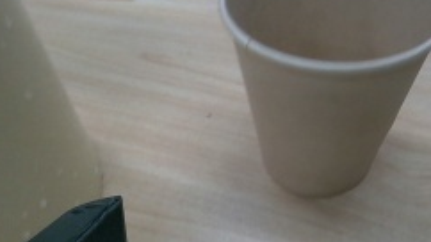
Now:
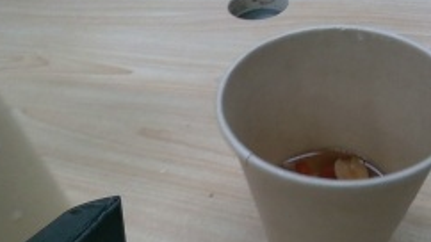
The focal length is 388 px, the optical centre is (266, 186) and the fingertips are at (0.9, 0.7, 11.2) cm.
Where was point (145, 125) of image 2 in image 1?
[146, 50]
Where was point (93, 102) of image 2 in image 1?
[95, 26]
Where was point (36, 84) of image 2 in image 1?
[37, 7]
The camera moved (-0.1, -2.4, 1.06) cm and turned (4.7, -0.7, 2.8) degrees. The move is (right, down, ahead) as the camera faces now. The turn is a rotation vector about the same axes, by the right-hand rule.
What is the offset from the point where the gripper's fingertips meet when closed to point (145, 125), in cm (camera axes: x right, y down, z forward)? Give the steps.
In image 1: (146, 50)
Lens distortion: small
Corrected for the turn = (146, 50) rotated by (-4.7, 0.7, -2.8) degrees = (148, 91)
Shift in y = 91 - 125 = -34 px
Pixels from centre = 91 - 186 = -95 px
Depth = (focal length * move down - pixels from centre * move ahead) / shift = (388 * (-2.4) - (-95) * 1.06) / (-34) = (-931.2 - (-100.7)) / (-34) = -830.5 / (-34) = 24.4 cm
Right of the camera = (x - centre x) * depth / focal length = (145 - 266) * 24.4 / 388 = -7.6 cm
Down from the camera = (y - centre y) * depth / focal length = (125 - 186) * 24.4 / 388 = -3.8 cm
Offset = (right, down, depth) - fingertips = (-7.6, -3.8, 24.4) - (0.9, 0.7, 11.2) = (-8.5, -4.5, 13.2) cm
Between the fingers? no
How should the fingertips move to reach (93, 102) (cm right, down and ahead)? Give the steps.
In image 1: (95, 26)
Lens distortion: small
Corrected for the turn = (95, 26) rotated by (-4.7, 0.7, -2.8) degrees = (99, 71)
Shift in y = 71 - 102 = -31 px
Pixels from centre = 71 - 186 = -115 px
Depth = (focal length * move down - pixels from centre * move ahead) / shift = (388 * (-2.4) - (-115) * 1.06) / (-31) = (-931.2 - (-121.9)) / (-31) = -809.3 / (-31) = 26.1 cm
Right of the camera = (x - centre x) * depth / focal length = (93 - 266) * 26.1 / 388 = -11.6 cm
Down from the camera = (y - centre y) * depth / focal length = (102 - 186) * 26.1 / 388 = -5.7 cm
Offset = (right, down, depth) - fingertips = (-11.6, -5.7, 26.1) - (0.9, 0.7, 11.2) = (-12.5, -6.4, 14.9) cm
Between the fingers? no
